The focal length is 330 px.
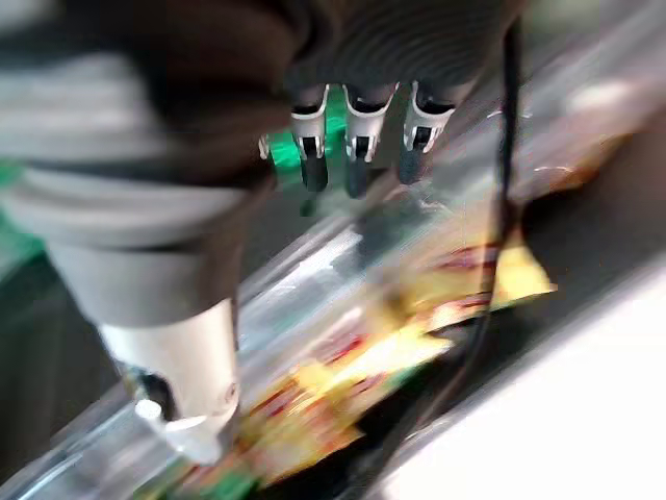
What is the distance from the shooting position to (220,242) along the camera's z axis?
0.230ft

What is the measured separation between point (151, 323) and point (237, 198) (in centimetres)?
3.7

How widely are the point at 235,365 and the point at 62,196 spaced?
6.4 centimetres

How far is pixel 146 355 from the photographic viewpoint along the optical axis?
79mm

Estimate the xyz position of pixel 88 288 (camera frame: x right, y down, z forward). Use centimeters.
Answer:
(-4.7, 0.5, 6.8)

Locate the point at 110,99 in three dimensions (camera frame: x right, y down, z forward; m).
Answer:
(-0.027, -0.022, 0.043)

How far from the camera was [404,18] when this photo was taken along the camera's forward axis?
2.40 inches

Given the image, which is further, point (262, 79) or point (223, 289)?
point (223, 289)

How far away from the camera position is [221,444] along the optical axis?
0.327 ft

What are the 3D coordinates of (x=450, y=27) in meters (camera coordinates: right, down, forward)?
(0.027, -0.048, 0.066)

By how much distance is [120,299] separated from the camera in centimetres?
7.0

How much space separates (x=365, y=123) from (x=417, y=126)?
2.4 centimetres

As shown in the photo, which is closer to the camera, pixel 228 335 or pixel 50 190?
pixel 50 190

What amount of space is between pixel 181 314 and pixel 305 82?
0.060 meters

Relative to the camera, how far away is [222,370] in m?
0.091

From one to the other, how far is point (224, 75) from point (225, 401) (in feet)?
0.272

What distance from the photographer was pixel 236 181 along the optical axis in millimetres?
61

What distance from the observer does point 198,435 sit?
0.310ft

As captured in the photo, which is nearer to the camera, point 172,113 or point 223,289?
point 172,113

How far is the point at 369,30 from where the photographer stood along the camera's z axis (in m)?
0.062

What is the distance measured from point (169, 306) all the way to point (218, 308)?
0.49 inches
